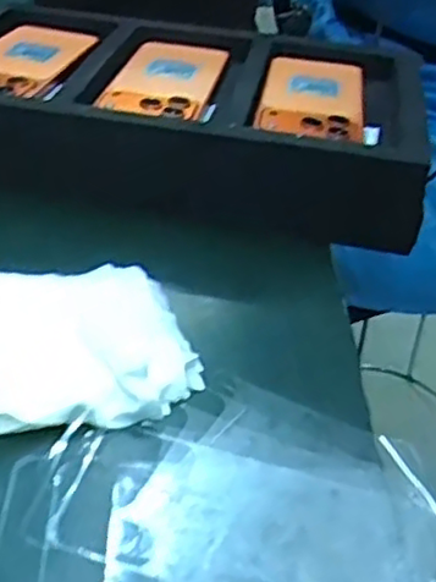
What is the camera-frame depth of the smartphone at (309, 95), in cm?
59.3
